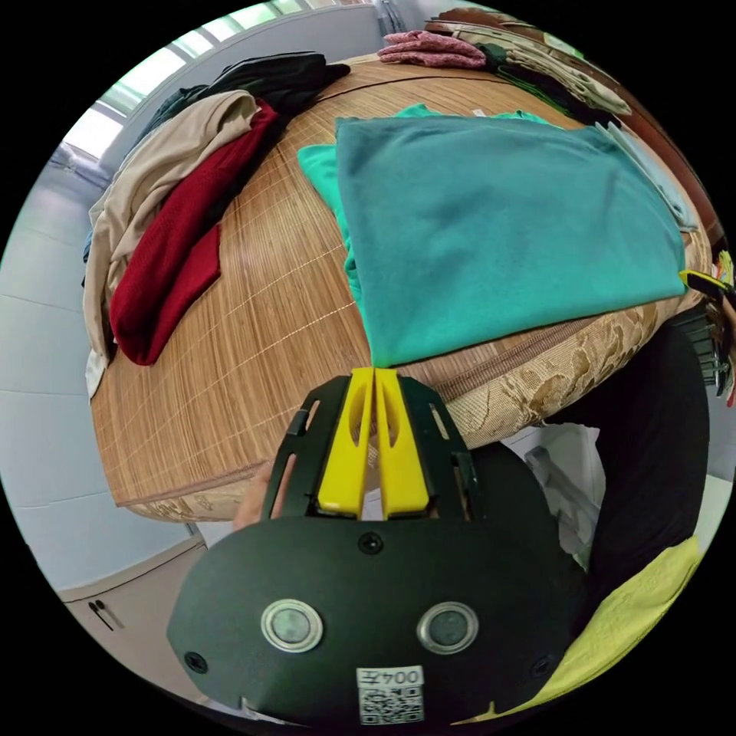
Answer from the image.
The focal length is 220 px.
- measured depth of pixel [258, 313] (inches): 8.5
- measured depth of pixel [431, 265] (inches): 6.0
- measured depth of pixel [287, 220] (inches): 8.8
